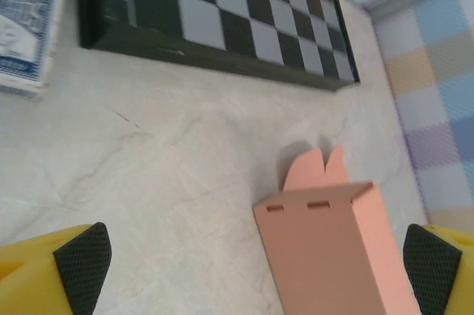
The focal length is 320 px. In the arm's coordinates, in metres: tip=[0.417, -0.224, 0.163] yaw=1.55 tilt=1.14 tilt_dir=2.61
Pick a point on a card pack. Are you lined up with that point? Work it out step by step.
Card pack: pixel (24, 17)
Going straight down, the gripper lands at: (75, 261)
Error right in the picture ≈ -0.065 m
Error up in the picture ≈ 0.123 m
Picture right, in the arm's axes = (cos(yaw), sin(yaw)) = (cos(1.55), sin(1.55)) = (0.021, 1.000)
Picture up, in the arm's axes = (-sin(yaw), cos(yaw)) = (-1.000, 0.021)
Move = error right × picture right + error up × picture up = -0.065 × (0.021, 1.000) + 0.123 × (-1.000, 0.021) = (-0.124, -0.062) m
New position = tip + move = (0.417, -0.224) + (-0.124, -0.062) = (0.293, -0.286) m
Distance to move = √((-0.124)² + (-0.062)²) = 0.139 m
Lined up (within 0.02 m)? 0.139 ≥ 0.02, so no
